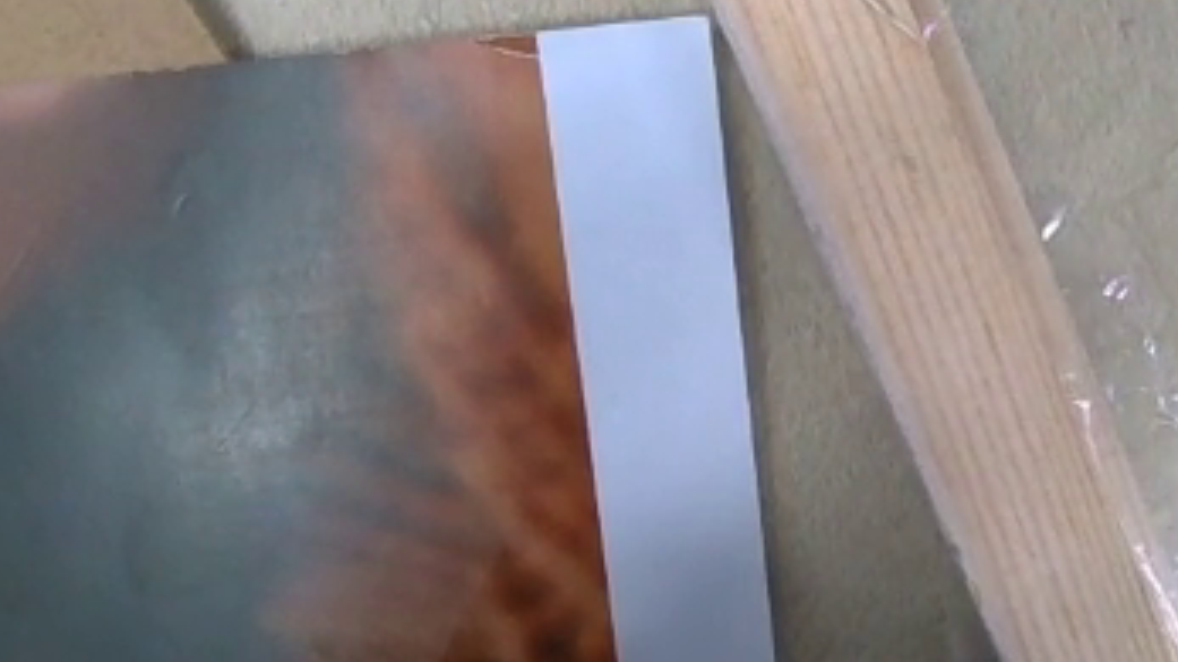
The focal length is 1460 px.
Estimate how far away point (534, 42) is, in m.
0.136
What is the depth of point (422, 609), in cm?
14.7
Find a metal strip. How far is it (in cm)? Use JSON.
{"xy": [626, 72], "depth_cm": 13.7}
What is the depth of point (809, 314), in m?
0.146
